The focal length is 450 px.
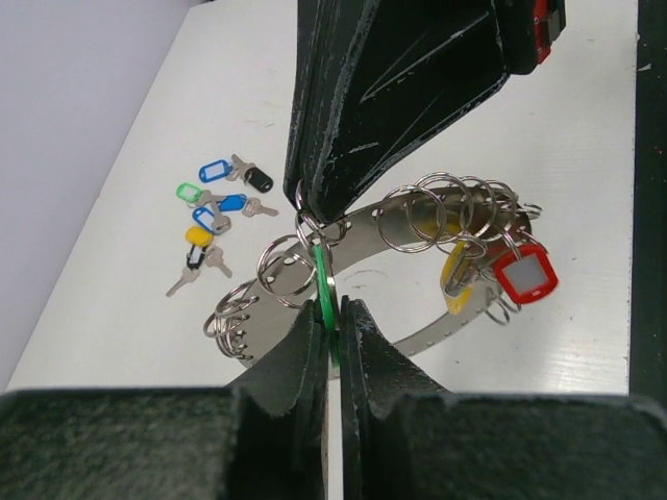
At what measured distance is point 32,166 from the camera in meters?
0.61

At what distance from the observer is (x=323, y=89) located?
0.429ft

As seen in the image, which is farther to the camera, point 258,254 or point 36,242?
point 36,242

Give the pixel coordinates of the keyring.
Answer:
[398,231]

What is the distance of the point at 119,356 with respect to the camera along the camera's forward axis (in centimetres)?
54.4

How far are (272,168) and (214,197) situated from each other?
0.09 meters

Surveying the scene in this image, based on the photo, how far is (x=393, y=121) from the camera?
146 millimetres

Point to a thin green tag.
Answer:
[322,274]

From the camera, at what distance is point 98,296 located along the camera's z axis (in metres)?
0.60

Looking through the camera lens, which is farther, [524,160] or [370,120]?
[524,160]

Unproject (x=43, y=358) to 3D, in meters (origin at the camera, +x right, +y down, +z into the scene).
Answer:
(-0.382, 0.143, 0.596)

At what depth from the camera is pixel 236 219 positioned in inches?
22.05

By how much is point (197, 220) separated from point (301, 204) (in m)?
0.46

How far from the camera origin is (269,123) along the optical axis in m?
0.61

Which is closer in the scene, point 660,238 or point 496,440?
point 496,440

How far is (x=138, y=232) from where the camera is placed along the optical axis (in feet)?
2.04

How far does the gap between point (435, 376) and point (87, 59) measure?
0.65 metres

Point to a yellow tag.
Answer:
(454,284)

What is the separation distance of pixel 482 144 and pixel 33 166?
1.886 ft

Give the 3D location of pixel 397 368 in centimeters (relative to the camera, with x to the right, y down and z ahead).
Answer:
(1.2, 2.3, 8.7)

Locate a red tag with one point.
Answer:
[524,278]
